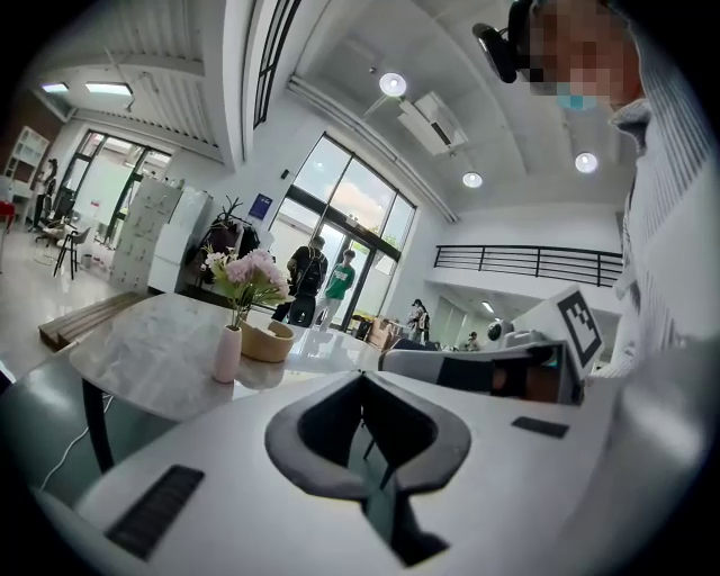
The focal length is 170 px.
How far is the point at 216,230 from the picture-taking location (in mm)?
1939

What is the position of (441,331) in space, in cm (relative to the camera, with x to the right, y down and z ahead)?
(342.3, 182.5, 652.6)

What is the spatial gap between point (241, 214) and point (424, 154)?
5.334 metres

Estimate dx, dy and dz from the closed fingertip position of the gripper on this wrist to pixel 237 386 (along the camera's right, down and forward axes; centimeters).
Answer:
(-27.9, 16.8, 19.0)

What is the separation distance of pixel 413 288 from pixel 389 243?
1.595 m

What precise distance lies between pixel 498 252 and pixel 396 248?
301.4 centimetres

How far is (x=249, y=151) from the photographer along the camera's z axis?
221.5cm

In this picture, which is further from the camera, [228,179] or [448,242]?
[448,242]

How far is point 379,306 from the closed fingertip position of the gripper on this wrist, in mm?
4977

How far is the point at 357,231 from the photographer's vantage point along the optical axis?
13.858 ft

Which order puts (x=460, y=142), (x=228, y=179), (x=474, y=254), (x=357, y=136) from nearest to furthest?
(x=228, y=179) < (x=460, y=142) < (x=357, y=136) < (x=474, y=254)

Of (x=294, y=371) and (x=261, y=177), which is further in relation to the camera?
(x=261, y=177)

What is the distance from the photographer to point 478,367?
3.55 inches

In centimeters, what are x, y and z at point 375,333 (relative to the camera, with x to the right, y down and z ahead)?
(41.7, 119.8, 429.6)

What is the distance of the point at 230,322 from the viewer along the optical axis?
0.593 metres

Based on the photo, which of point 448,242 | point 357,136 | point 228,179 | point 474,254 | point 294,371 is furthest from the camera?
point 448,242

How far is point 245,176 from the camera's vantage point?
254.3cm

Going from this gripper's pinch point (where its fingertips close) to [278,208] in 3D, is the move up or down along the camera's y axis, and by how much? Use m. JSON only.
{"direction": "up", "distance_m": 1.636}

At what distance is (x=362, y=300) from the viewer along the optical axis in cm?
471.3

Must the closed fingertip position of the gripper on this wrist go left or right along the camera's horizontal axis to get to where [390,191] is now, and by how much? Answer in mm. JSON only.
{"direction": "right", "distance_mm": 952}

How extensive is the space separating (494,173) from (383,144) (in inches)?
139.83

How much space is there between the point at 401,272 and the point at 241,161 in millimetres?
4672

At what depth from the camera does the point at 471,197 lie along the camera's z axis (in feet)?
16.413

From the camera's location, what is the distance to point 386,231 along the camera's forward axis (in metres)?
4.761

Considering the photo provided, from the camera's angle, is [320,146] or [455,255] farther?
[455,255]

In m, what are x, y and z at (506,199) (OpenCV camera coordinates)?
(4.673, -2.786, 4.004)

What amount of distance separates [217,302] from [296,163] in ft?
10.462
